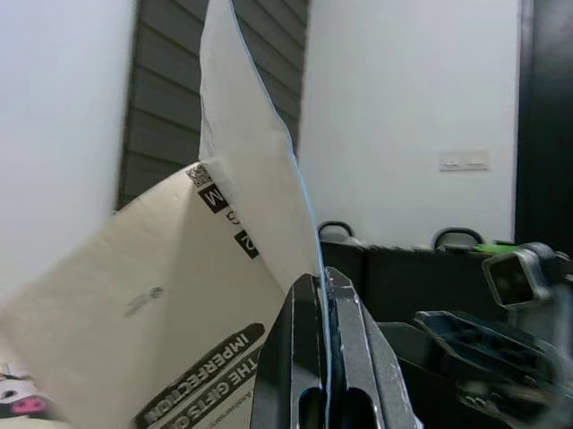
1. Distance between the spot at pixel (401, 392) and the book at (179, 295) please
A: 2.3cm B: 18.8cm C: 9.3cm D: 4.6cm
C
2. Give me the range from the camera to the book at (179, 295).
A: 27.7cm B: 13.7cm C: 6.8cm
B
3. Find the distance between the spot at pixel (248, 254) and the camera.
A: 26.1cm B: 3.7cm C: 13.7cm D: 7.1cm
C
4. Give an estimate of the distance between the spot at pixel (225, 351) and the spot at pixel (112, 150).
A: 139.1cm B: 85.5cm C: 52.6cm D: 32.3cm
B
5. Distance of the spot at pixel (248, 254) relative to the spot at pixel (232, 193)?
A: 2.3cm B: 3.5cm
A
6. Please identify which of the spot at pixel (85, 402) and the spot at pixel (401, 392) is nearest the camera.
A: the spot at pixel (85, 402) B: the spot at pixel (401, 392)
B
